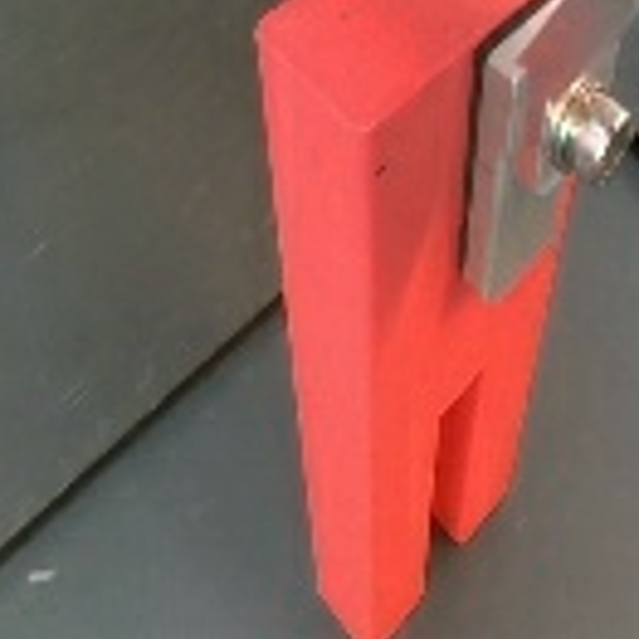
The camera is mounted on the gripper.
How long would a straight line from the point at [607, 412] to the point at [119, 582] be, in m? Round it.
0.16
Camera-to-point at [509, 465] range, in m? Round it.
0.24
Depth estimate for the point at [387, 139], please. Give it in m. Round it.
0.12
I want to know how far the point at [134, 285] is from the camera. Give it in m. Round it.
0.25
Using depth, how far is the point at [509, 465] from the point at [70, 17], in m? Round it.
0.17
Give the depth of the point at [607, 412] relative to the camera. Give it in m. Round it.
0.26
